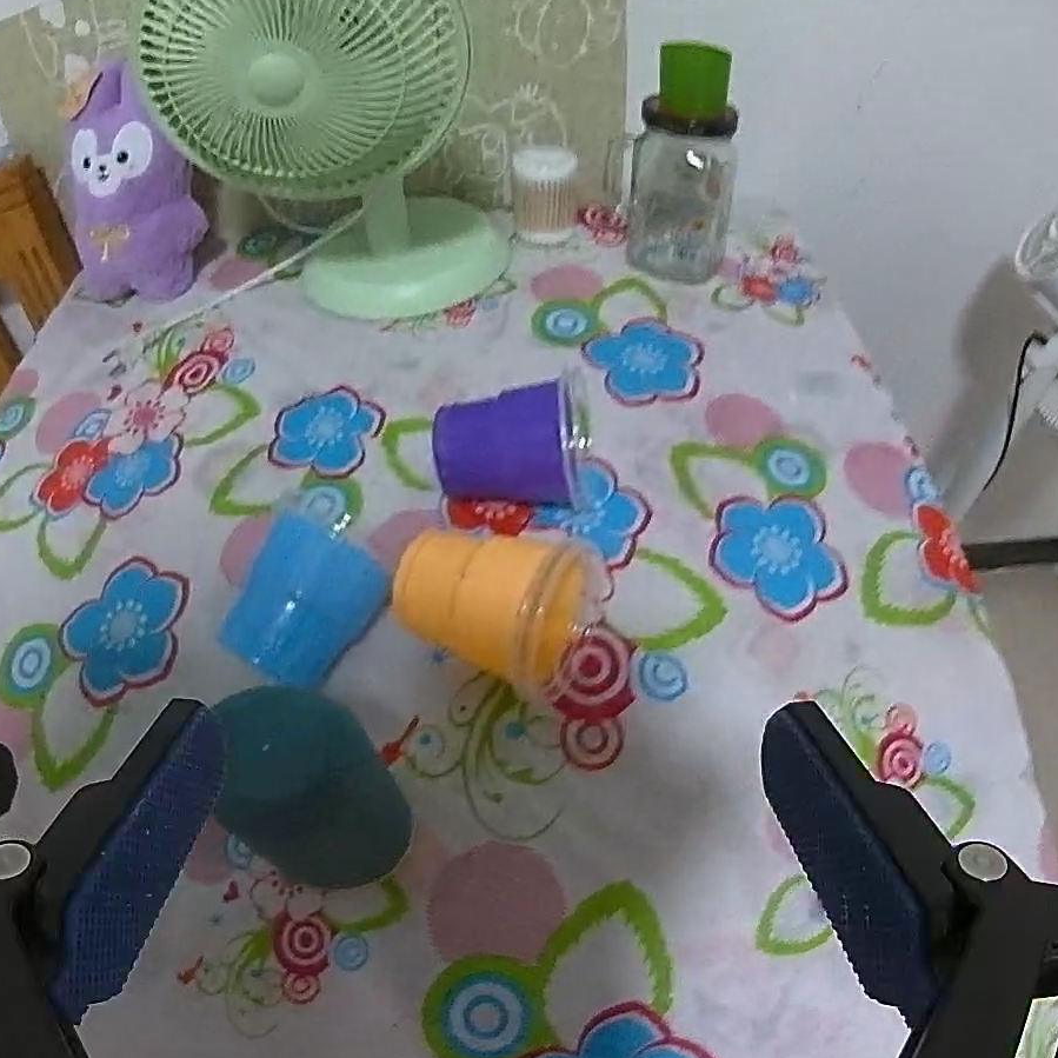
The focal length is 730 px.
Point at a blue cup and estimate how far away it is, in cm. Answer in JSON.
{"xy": [299, 598], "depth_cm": 32.2}
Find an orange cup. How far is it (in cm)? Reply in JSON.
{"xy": [493, 604], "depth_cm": 30.8}
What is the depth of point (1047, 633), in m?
1.104
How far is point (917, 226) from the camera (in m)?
0.650
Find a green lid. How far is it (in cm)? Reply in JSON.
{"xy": [694, 79], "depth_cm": 43.3}
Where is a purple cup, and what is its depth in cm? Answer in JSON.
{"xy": [508, 445], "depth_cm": 37.8}
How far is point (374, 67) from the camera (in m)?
0.351
